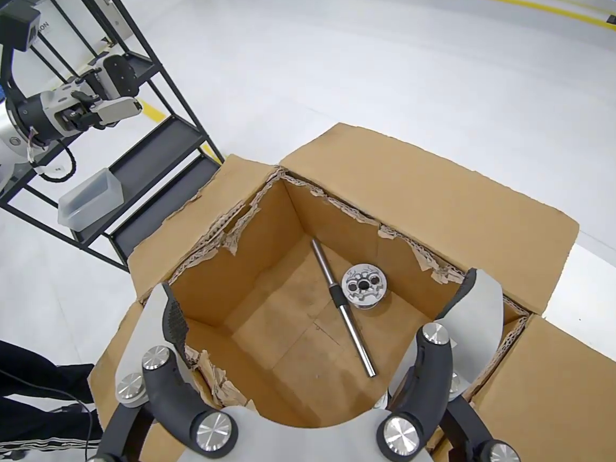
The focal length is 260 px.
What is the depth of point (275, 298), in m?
0.433
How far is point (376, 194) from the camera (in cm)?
27.3
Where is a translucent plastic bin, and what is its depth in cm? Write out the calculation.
Pixel: (90, 199)
Endpoints: (58, 222), (119, 181)
Size in pixels = sqrt((119 - 58)^2 + (222 - 181)^2) = 73 px
Real size ≈ 29.6 cm
Distance = focal length * real size / size in pixels = 260 * 29.6 / 73 = 105.4 cm
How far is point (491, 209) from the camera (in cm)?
24.2
